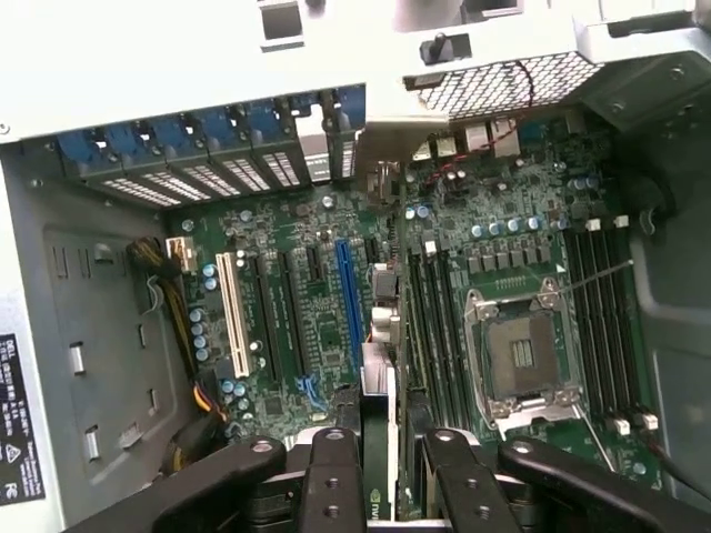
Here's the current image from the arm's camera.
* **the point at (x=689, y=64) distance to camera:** 19.3 cm.
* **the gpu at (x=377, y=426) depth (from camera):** 13.6 cm.
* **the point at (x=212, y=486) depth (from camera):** 8.5 cm.
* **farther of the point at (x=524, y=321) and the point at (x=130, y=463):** The point at (x=524, y=321).
